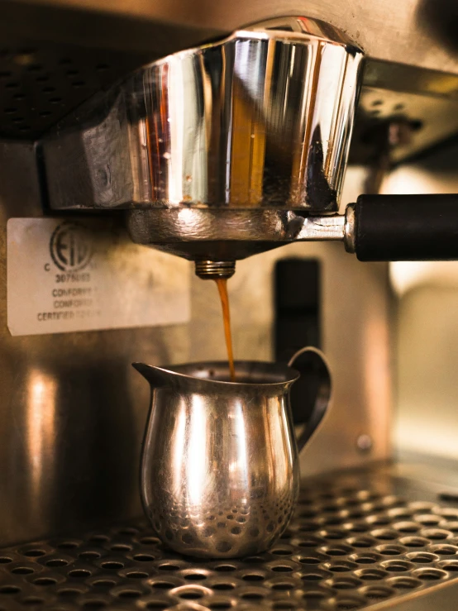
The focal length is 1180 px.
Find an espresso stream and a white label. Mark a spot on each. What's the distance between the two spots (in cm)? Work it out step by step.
Espresso stream: at (226, 323), depth ≈ 47.4 cm
White label: at (89, 279), depth ≈ 49.8 cm
Offset across the image ≈ 6.1 cm
Depth offset = 49.8 - 47.4 = 2.4 cm
Total distance = √(offset across the image² + depth offset²) = √(6.1² + 2.4²) = 6.6 cm
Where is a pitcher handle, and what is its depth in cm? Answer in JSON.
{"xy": [322, 389], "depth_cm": 49.8}
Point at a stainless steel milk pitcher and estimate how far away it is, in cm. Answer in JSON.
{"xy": [225, 452], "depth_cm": 43.4}
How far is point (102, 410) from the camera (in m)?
0.499
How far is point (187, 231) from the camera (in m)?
0.421
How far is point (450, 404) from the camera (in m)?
0.593
